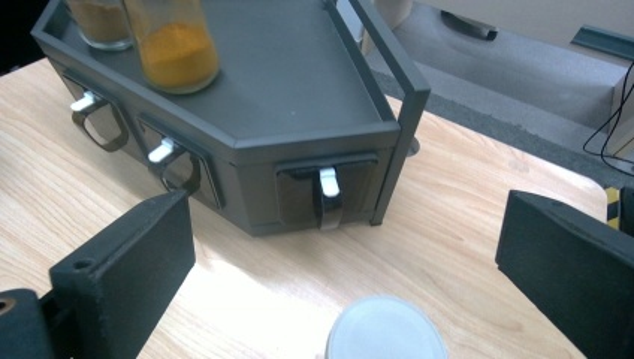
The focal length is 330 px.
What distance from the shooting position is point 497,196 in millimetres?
354

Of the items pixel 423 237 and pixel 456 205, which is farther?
pixel 456 205

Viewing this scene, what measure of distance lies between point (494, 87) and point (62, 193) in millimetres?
1628

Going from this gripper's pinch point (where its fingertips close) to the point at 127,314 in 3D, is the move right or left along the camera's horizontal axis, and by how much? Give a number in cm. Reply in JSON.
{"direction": "left", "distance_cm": 4.6}

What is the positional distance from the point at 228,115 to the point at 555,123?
1.529 meters

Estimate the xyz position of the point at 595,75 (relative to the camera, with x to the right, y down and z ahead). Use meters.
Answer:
(1.364, -0.509, 1.576)

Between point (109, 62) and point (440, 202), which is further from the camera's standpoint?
point (440, 202)

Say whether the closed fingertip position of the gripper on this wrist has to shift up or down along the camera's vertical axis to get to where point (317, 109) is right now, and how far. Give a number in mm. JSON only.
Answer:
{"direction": "up", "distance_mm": 62}

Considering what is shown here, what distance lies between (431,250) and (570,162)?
122.7 centimetres

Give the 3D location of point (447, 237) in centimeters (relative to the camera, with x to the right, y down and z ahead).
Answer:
(12.9, 5.6, 31.8)

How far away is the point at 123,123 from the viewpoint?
0.949 feet

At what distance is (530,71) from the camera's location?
157.7 cm

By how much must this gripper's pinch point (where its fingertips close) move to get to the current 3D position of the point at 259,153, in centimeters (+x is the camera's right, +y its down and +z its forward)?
(-4.6, -2.4, 10.1)

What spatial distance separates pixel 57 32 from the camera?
0.305 m

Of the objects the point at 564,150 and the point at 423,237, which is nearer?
the point at 423,237

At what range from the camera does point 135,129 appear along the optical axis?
0.944 ft

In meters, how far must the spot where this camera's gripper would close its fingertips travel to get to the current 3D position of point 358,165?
0.127

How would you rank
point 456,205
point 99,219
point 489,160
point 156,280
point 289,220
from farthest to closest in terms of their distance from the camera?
point 489,160 → point 456,205 → point 99,219 → point 289,220 → point 156,280

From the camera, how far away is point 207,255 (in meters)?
0.292

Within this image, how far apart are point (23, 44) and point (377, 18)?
1.544 meters

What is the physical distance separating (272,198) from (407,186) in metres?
0.167

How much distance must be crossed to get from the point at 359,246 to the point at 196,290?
0.149 metres

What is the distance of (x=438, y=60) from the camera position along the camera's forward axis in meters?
1.602

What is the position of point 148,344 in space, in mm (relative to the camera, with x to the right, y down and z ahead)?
(-125, 123, 241)

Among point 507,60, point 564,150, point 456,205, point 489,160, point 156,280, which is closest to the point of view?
point 156,280

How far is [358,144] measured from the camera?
8.91 inches

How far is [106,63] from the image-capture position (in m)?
0.288
